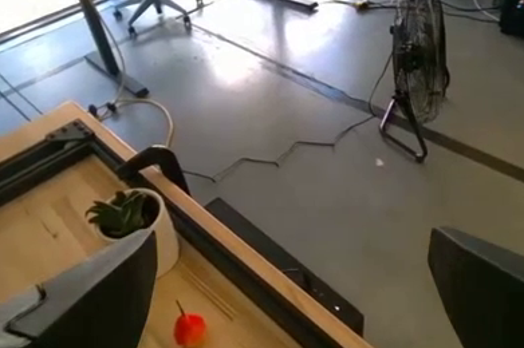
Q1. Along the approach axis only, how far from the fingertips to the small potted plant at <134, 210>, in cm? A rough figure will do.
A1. approx. 32cm

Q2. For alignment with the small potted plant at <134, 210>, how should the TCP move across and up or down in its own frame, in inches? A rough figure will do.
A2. 6in to the left, 6in down

